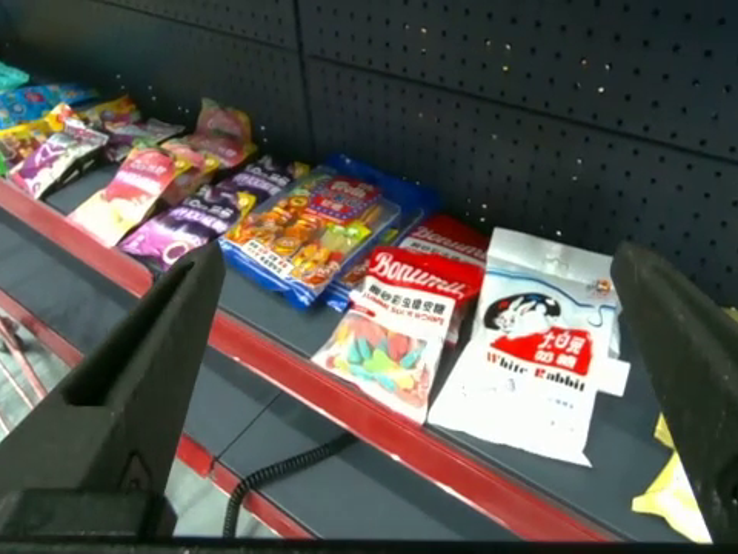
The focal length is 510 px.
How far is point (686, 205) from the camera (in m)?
0.506
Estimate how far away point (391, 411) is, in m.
0.470
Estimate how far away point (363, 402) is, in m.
0.480
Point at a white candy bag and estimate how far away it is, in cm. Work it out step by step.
Location: (534, 368)
Edge pixels: (475, 326), (626, 372)
Size in the image = √((626 - 475)² + (372 - 326)²) = 158 px
True size ≈ 14.0 cm
Depth = focal length · true size / size in the image = 510 · 14.0 / 158 = 45.2 cm
